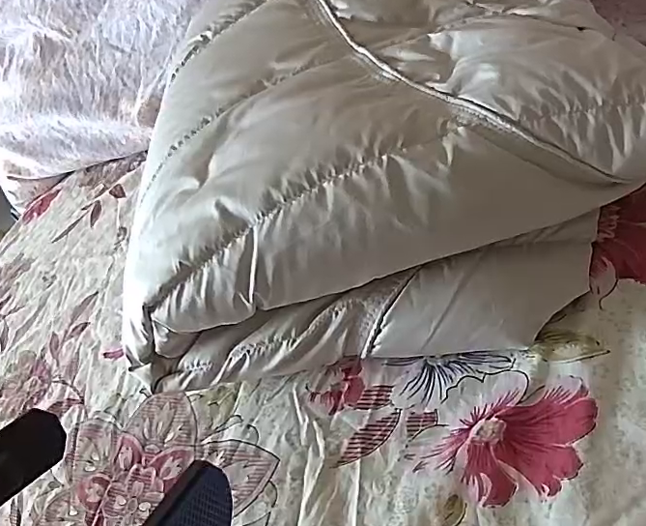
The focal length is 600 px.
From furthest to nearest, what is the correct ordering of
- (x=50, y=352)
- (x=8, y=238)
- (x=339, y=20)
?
(x=8, y=238) > (x=50, y=352) > (x=339, y=20)

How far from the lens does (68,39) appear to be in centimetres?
62.1

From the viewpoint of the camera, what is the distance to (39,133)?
2.171 ft

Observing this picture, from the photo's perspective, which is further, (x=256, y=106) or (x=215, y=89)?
(x=215, y=89)

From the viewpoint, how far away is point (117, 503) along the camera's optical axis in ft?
1.067

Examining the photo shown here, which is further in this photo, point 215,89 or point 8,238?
point 8,238

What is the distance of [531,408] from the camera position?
0.798 ft

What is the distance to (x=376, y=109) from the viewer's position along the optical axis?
25.6 centimetres

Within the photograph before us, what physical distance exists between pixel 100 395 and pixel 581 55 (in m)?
0.367

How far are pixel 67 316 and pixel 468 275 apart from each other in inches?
14.88

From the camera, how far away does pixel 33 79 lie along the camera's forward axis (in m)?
0.645

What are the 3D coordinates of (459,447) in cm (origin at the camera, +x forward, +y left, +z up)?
(24.8, -5.8, -8.1)

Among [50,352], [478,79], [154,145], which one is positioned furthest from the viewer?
[50,352]

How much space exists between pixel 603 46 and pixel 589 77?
0.088ft

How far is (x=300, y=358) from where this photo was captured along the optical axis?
0.956 ft

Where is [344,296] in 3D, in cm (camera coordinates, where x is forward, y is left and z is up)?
(27.5, -1.0, -1.5)

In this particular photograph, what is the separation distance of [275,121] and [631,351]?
198mm

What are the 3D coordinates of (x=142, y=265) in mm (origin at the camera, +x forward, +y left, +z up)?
(297, 94, 0)

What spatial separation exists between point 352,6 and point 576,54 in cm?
13.9

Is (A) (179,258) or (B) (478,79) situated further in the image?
(A) (179,258)

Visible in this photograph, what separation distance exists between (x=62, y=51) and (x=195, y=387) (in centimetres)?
50.5

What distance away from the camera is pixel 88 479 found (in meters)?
0.350

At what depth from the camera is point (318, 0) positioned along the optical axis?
336mm
